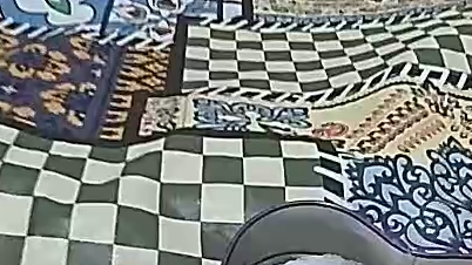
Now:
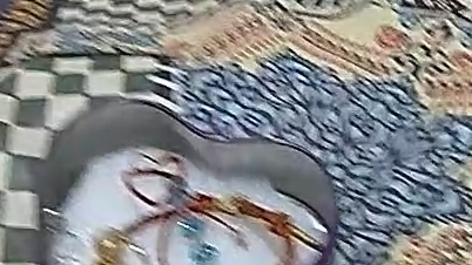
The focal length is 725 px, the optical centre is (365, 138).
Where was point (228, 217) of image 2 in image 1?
out of view
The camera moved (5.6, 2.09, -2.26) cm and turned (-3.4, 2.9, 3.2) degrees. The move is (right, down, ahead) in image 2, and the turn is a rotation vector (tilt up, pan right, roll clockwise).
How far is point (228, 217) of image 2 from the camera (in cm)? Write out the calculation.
Same point in image 1: out of view, so can't triangulate
Estimated depth ≈ 22.9 cm
